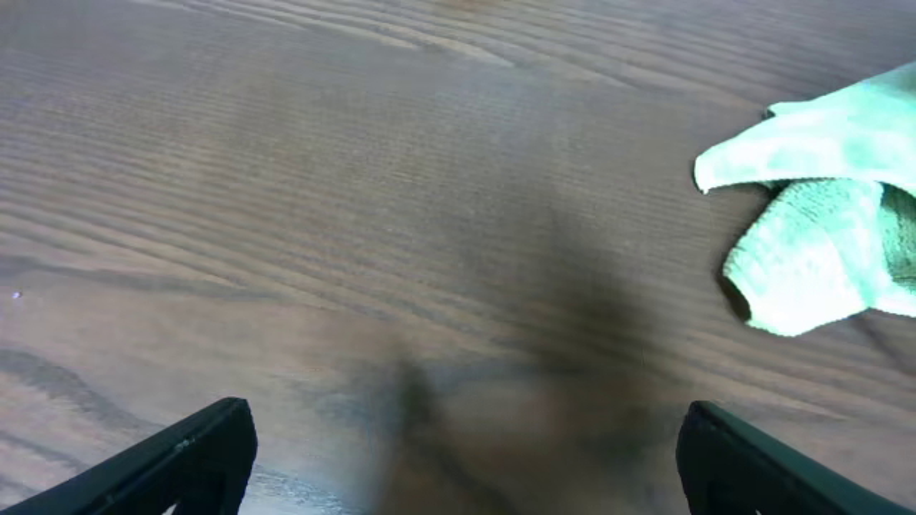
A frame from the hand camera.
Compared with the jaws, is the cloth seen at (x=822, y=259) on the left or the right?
The cloth? right.
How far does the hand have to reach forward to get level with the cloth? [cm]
About 11.7 cm, forward only.
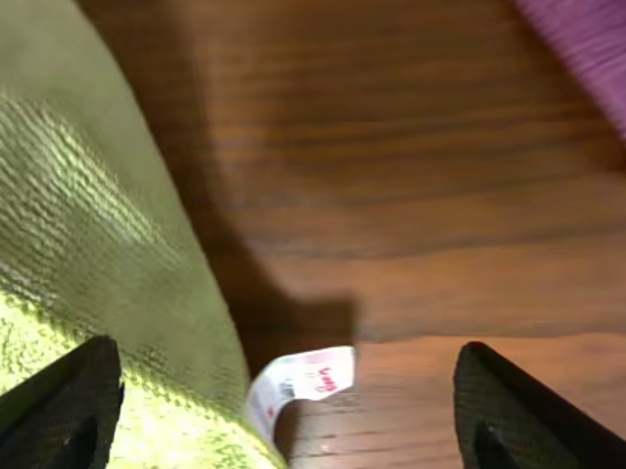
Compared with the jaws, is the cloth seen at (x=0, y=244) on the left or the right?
The cloth seen at (x=0, y=244)? left.
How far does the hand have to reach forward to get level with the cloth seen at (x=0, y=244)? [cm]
About 1.3 cm, forward only.
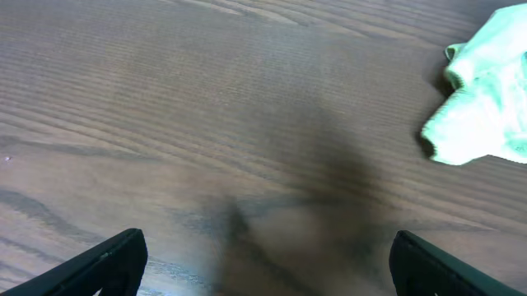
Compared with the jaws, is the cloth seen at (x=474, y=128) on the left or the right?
The cloth? right.
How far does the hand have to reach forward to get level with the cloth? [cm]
About 12.1 cm, forward only.
